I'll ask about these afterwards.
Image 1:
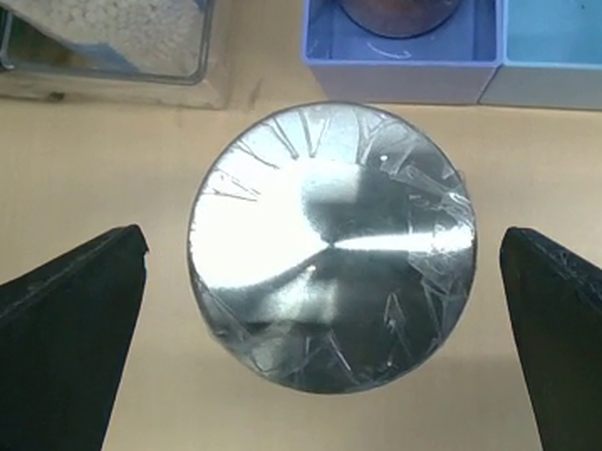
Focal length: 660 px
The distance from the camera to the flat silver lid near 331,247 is 151 mm.
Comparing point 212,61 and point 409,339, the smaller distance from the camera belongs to point 409,339.
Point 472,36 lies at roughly 297 mm from the camera.
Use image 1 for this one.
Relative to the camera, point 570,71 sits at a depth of 230 mm.
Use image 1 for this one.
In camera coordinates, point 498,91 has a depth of 270 mm.
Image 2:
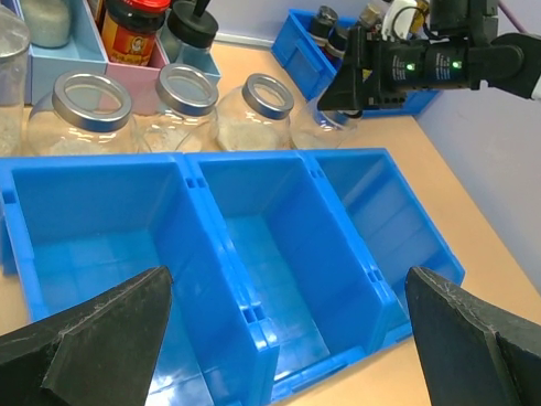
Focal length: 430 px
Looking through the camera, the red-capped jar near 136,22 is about 502 mm away.
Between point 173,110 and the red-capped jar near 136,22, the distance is 111 mm.
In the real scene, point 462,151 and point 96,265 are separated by 762 mm, point to point.
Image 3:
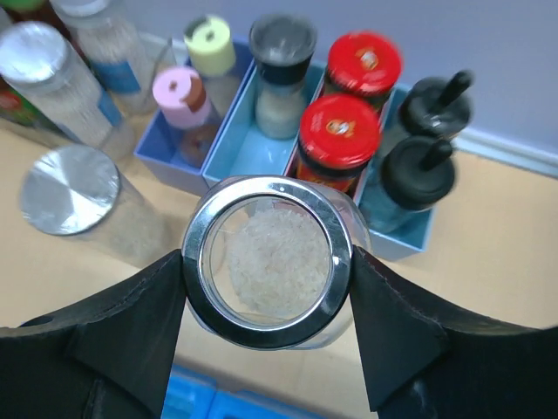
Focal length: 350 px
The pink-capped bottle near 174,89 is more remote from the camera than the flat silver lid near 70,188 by 77 mm.
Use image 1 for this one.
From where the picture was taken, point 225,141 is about 312 mm away.
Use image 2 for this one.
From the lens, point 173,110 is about 485 mm away.
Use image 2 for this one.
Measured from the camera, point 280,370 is 448 mm away.
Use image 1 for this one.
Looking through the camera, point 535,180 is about 296 mm away.
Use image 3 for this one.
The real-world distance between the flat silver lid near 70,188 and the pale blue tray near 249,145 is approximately 222 mm.
